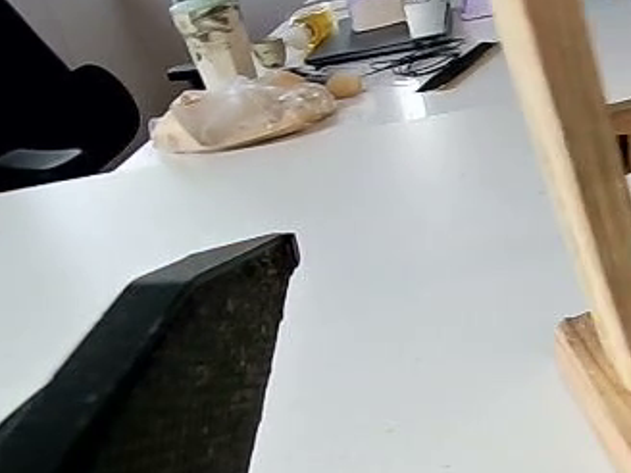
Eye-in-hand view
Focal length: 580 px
Depth comparison of pixel column 258, row 116 and pixel column 347, row 43: the farther is pixel column 347, row 43.
Measured from the camera, pixel column 191, row 279 is 0.077m away.
In the real scene, pixel column 258, row 116 and pixel column 558, row 8 are separated by 0.552m, point to point.
The estimated depth of pixel column 460, row 31 from the camera is 0.894m.
Straight-line distance, pixel column 358, row 68 to pixel column 249, row 258: 0.817m.
Seen from the camera, pixel column 558, row 8 lies at a depth of 0.145m.
For pixel column 358, row 68 versus pixel column 249, row 258, closer to the camera is pixel column 249, row 258.
Between pixel column 460, row 31 and pixel column 191, row 279, the distance is 0.916m.
